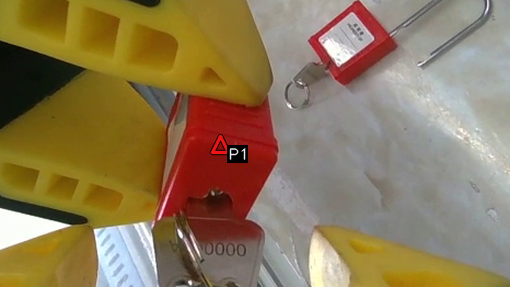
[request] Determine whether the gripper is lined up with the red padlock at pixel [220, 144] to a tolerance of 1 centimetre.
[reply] Nope
